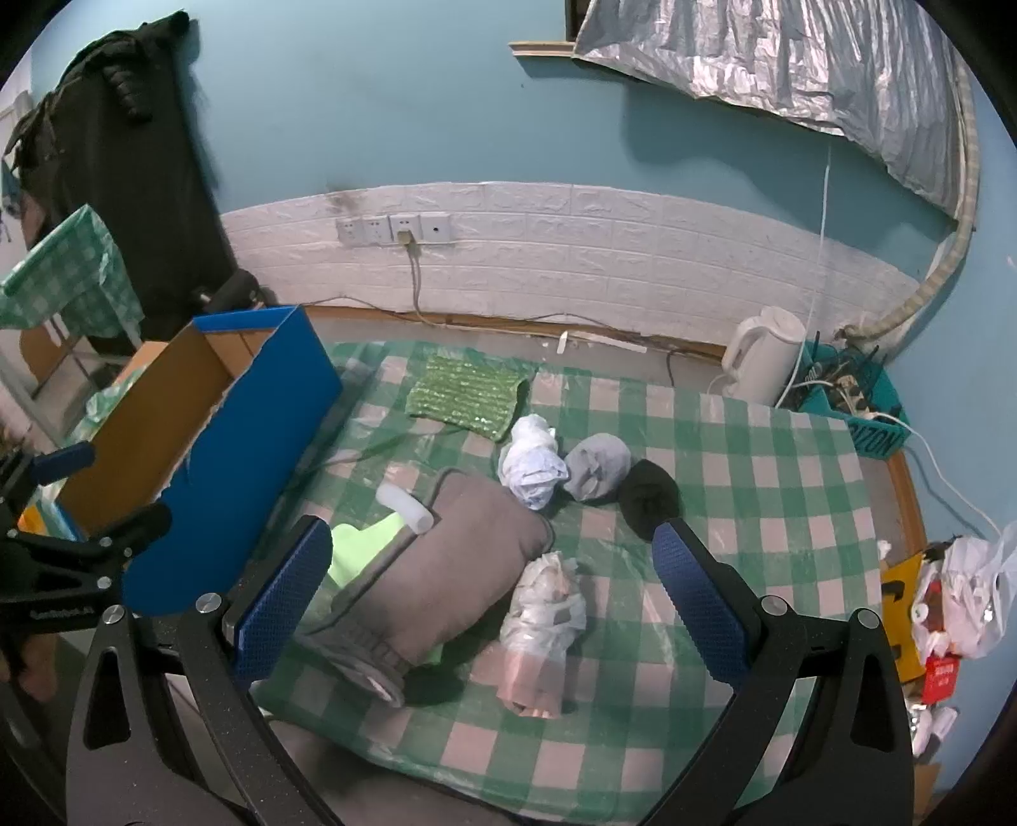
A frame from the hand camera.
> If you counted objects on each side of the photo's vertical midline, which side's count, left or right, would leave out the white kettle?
left
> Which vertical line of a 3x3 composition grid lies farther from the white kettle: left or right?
left
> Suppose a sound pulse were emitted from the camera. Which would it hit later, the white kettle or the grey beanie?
the white kettle
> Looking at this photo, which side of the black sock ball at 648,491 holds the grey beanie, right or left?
left
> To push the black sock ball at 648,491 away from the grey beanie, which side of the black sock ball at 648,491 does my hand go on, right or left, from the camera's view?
left
